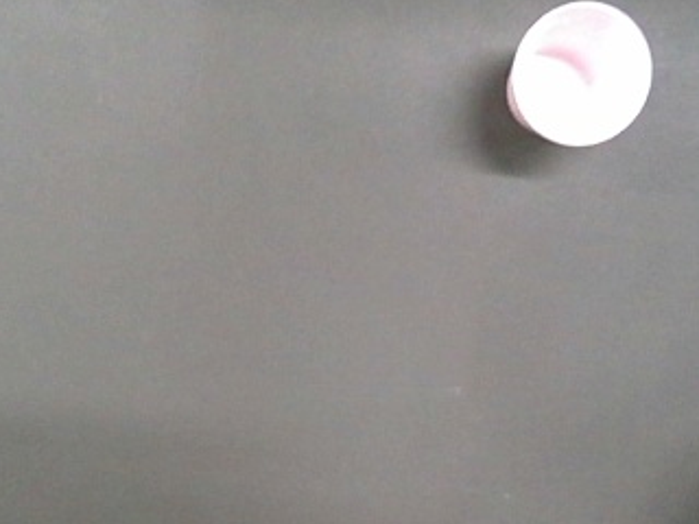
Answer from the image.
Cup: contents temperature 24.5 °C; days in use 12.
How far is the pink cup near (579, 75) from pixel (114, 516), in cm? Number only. 43.4
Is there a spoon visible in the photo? No, there is not.
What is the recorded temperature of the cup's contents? The recorded temperature of the cup's contents is 24.5 °C.
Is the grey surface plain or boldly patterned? Plain, with a few tiny pale specks.
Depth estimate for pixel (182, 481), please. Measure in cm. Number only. 58.3
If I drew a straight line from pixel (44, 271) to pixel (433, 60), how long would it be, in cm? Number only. 29.4
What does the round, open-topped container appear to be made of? It appears to be made of plastic or paper.
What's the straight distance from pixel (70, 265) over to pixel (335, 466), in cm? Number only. 22.8
